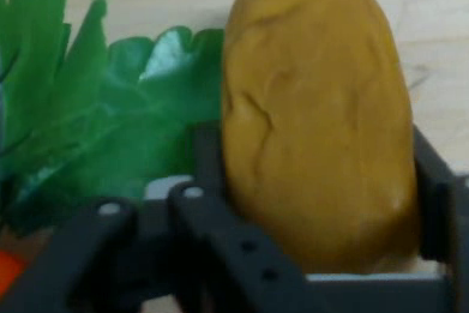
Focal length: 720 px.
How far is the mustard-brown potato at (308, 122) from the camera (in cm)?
16.4
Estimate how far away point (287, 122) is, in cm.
16.4
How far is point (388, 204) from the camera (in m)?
0.16
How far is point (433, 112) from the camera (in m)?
0.23
